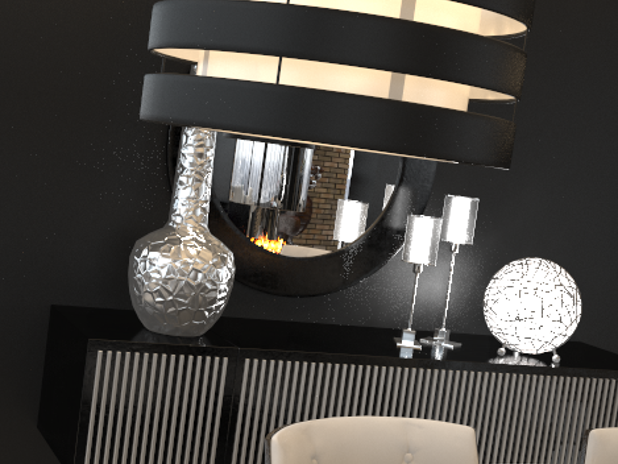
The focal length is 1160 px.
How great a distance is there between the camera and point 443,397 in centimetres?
396

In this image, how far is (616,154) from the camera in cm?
485

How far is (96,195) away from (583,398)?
1874mm

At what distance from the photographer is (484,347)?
4.36 metres

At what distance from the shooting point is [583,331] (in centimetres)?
490

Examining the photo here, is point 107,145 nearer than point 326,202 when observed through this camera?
Yes

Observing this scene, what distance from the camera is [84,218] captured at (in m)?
4.00

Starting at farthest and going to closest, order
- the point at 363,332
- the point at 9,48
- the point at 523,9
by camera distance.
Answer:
the point at 363,332
the point at 9,48
the point at 523,9

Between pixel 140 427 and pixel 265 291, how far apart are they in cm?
90

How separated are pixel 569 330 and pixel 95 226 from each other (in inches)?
68.0

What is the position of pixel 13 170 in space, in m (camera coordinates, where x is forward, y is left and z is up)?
(3.89, 0.99, 0.20)

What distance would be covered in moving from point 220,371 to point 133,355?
287 mm

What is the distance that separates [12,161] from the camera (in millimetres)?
3881

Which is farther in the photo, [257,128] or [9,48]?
[9,48]

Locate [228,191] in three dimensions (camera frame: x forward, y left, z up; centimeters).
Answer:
(418, 29, 14)

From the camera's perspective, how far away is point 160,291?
362 cm

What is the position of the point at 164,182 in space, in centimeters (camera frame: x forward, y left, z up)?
(410, 51, 17)

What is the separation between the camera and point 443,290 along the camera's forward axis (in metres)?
4.60

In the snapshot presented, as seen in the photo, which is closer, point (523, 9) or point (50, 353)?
point (523, 9)

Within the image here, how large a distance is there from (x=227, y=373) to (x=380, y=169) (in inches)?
45.5

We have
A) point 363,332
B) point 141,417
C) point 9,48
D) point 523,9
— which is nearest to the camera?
point 523,9

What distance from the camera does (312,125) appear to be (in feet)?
4.68

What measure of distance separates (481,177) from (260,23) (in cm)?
326
